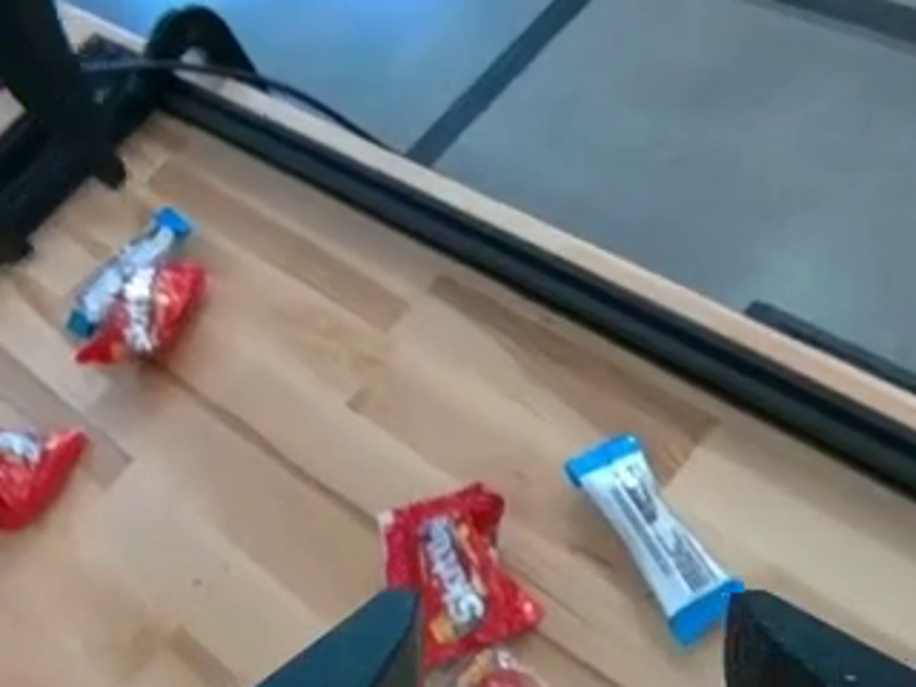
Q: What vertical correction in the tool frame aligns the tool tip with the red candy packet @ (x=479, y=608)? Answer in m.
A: 0.127m down
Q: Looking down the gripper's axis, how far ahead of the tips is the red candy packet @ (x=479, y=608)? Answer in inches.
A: 9.7in
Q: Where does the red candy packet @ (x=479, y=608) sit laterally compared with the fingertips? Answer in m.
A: 0.024m left
